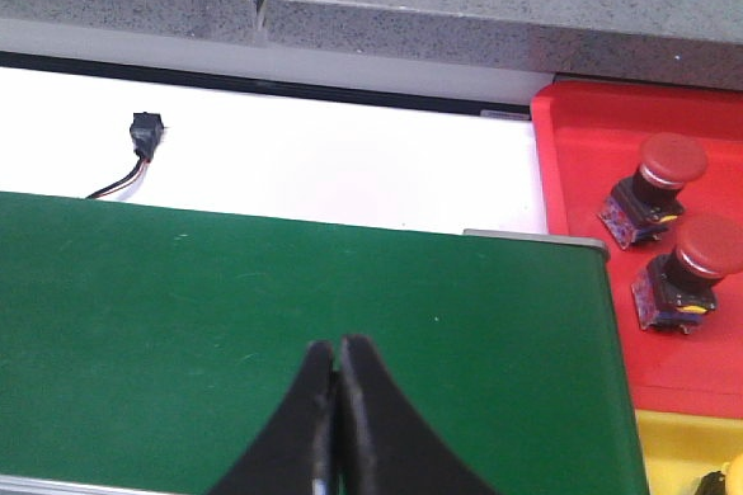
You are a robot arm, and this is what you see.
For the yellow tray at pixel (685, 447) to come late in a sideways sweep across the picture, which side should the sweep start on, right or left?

left

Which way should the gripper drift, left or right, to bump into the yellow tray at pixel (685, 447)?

right

